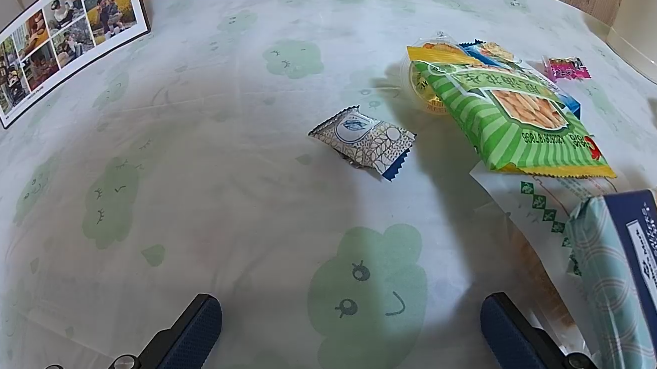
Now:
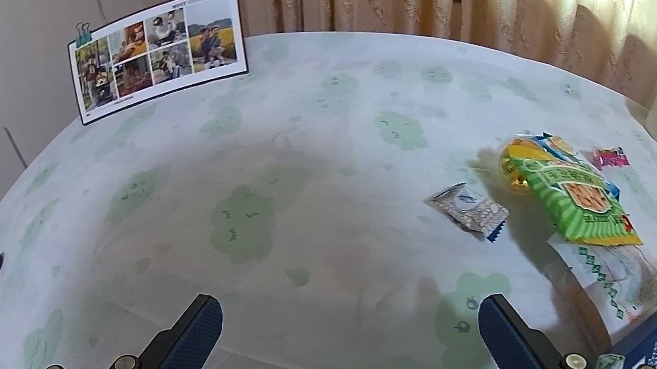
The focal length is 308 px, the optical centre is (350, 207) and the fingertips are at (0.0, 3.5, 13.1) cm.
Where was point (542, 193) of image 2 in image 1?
[454, 103]
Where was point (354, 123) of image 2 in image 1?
[241, 60]
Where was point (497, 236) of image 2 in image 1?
[399, 171]
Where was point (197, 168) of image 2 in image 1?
[82, 147]
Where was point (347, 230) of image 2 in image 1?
[212, 188]
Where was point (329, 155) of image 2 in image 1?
[206, 101]
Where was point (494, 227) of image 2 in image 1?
[394, 159]
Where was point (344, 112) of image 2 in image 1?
[233, 51]
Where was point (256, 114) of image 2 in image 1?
[143, 74]
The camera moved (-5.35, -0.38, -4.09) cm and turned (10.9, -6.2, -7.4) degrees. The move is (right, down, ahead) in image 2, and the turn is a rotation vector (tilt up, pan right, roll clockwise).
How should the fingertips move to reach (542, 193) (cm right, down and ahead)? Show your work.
Same point in image 1: (454, 103)
Lens distortion: too large to triangulate
Depth ≈ 15.6 cm
Right of the camera ≈ 11.3 cm
Down from the camera ≈ -0.8 cm
Offset = (right, down, depth) - fingertips = (11.3, -0.8, 15.6) - (0.0, 3.5, 13.1) = (11.3, -4.3, 2.5) cm
Between the fingers? no
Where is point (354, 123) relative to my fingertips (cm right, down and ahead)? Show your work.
Same point in image 1: (241, 60)
Lens distortion: too large to triangulate
Depth ≈ 28.4 cm
Right of the camera ≈ 0.4 cm
Down from the camera ≈ -8.0 cm
Offset = (right, down, depth) - fingertips = (0.4, -8.0, 28.4) - (0.0, 3.5, 13.1) = (0.4, -11.5, 15.3) cm
Between the fingers? no
